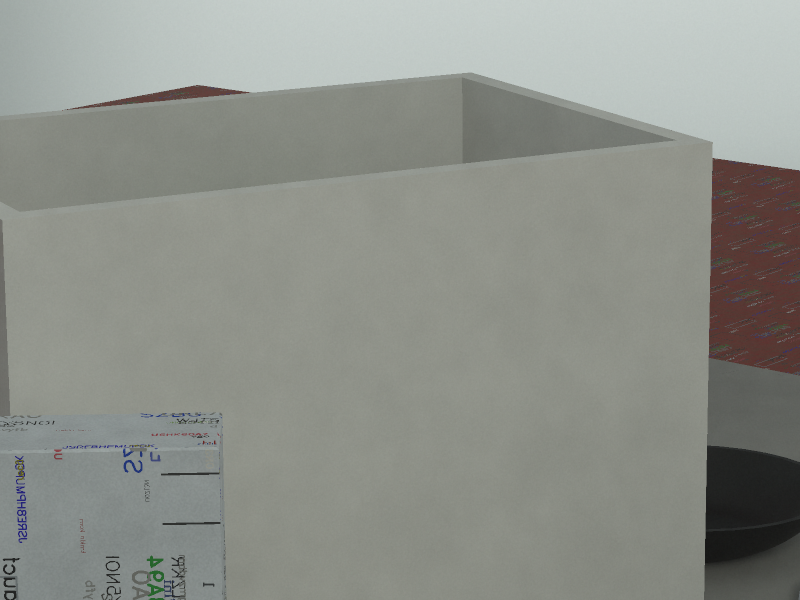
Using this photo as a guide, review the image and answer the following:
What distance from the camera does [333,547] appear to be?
3.612 feet

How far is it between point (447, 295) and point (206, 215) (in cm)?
10.9

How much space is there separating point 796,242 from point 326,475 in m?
4.692

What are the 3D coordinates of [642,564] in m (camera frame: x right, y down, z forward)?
(0.100, 0.109, 1.171)

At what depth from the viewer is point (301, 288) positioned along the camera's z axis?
3.513 ft

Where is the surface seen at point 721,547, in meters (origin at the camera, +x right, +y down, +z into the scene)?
(0.145, 0.111, 1.284)

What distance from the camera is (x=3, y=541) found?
2.951 feet

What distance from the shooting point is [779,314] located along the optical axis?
16.857 ft

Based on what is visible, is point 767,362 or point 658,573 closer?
point 658,573

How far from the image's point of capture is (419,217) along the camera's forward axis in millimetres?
1088

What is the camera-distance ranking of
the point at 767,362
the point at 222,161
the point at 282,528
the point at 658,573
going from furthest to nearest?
1. the point at 767,362
2. the point at 222,161
3. the point at 658,573
4. the point at 282,528

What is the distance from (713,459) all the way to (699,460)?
225mm

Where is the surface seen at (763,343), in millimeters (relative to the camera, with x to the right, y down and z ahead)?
(629, 75, 4940)

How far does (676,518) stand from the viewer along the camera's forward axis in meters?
1.174

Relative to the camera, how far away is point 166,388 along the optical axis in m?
1.053

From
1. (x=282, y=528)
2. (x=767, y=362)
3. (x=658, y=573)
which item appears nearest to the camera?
(x=282, y=528)

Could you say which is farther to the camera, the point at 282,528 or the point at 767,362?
the point at 767,362

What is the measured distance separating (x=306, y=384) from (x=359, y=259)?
0.051m

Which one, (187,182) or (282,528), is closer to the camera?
(282,528)

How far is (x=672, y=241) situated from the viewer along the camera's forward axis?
114.5cm

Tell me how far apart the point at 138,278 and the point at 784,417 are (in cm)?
59.6

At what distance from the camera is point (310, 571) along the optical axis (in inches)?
43.24

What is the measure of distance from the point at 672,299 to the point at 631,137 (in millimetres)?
74
